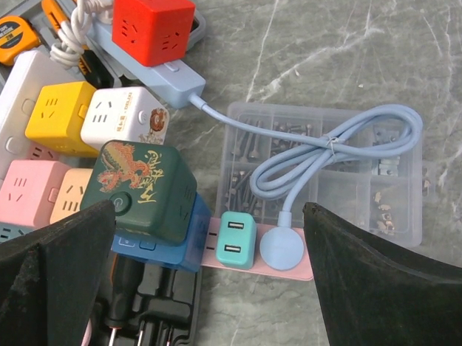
Input: Report x, y, z in mm for the teal USB adaptor, relative to the camera, with axes x right, y down, z forward.
Output: (15, 46, 251)
Input: How many mm is the plug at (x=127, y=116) from the camera along each axis? The axes are x right, y down, z forward; give signed x, y, z.
Output: (-80, -44, 280)
